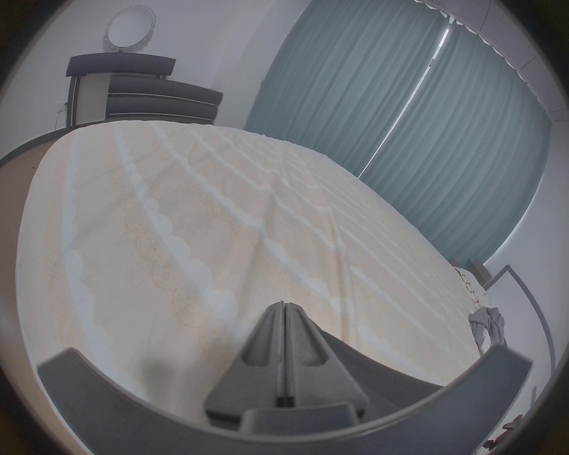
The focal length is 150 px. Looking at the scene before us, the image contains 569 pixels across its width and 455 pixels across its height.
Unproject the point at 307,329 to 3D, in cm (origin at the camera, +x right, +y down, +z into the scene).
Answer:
(1.2, 5.1, 6.8)

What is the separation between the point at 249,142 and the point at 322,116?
144.2 centimetres

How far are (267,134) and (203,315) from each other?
83.10 inches

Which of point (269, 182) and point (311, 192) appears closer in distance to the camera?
point (269, 182)

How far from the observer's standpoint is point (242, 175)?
0.763 ft

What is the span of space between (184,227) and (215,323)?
82 mm

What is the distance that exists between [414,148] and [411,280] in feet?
4.774

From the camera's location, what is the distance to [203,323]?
0.076m

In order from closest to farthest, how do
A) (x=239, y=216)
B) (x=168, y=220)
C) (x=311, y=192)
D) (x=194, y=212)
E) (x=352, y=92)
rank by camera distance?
(x=168, y=220), (x=194, y=212), (x=239, y=216), (x=311, y=192), (x=352, y=92)

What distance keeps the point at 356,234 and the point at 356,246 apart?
0.153ft

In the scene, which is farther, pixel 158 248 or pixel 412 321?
pixel 412 321

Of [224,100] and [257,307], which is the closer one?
[257,307]

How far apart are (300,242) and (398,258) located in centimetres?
27.3

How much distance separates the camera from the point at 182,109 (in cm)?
115.4

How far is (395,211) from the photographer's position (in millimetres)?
940

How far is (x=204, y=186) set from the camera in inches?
6.70

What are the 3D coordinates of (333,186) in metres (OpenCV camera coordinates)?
(0.151, -0.126, 0.452)

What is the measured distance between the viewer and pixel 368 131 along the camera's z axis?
1203 mm

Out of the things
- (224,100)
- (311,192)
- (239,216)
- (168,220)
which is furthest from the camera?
(224,100)

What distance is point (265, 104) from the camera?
163.7 centimetres

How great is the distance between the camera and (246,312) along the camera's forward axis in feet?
0.308

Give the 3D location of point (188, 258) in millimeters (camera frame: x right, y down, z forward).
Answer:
(-70, 23, 101)

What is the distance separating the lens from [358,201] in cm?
47.8
